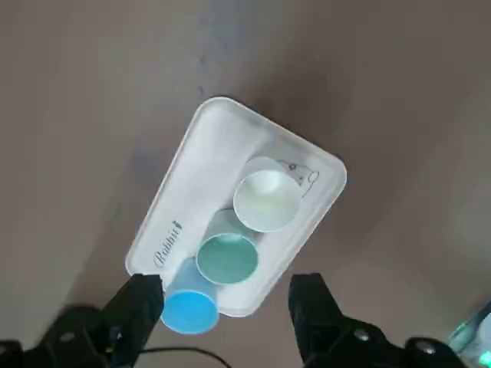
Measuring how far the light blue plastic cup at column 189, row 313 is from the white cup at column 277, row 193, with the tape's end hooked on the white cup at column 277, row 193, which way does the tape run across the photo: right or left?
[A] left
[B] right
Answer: [A] left
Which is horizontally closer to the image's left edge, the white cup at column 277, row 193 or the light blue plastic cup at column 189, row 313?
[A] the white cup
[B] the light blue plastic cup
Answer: [B] the light blue plastic cup
